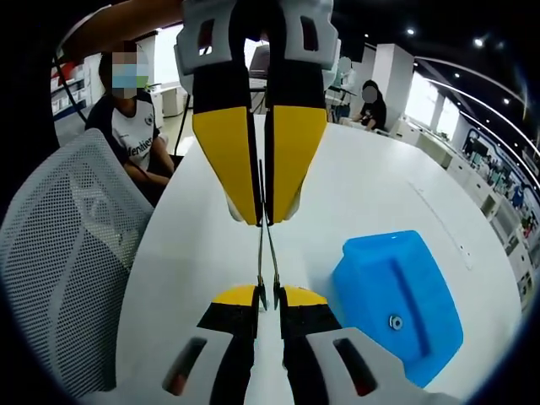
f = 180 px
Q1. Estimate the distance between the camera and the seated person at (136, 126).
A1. around 518 mm

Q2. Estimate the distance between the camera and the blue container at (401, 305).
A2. around 145 mm

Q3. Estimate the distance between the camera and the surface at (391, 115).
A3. around 1735 mm

